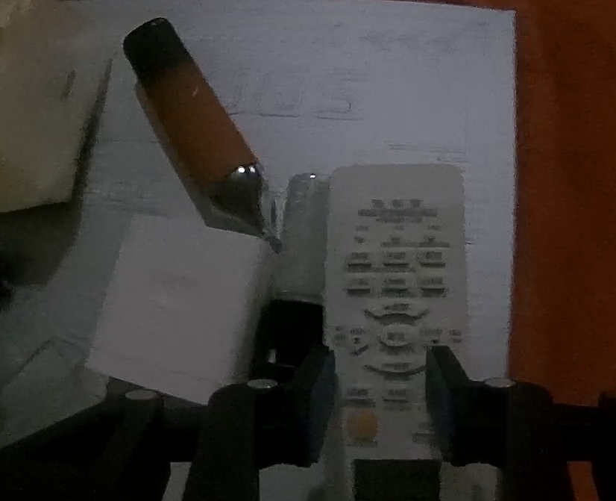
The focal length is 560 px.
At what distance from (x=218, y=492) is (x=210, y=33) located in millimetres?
254

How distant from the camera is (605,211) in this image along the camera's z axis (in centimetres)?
23.6

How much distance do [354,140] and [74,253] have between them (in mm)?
140

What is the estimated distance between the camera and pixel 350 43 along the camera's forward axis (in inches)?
10.08

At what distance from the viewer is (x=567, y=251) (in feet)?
0.771

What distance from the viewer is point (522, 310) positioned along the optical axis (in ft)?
0.758

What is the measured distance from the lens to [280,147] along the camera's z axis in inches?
9.69

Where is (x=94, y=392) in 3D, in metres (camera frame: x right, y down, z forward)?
(-0.095, 0.061, 0.224)

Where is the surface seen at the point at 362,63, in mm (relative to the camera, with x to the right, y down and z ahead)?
(24, -88, 252)

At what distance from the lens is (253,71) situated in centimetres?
26.1

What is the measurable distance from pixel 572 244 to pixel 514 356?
6.0cm

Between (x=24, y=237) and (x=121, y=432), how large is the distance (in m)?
0.200

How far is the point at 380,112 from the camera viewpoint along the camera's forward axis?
24.2 cm

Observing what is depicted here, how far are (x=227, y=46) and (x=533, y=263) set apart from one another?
0.605 ft

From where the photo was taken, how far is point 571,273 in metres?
0.232

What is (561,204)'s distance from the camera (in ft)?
0.792

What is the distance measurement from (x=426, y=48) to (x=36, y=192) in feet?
0.632

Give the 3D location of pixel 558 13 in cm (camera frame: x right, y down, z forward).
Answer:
(13.8, -13.6, 27.0)
